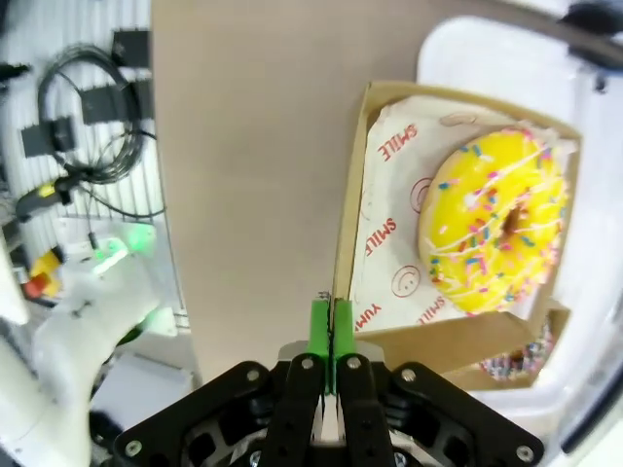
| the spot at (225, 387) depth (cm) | 9.7 |
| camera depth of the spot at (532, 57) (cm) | 22.4 |
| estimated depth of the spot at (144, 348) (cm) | 178.0 |
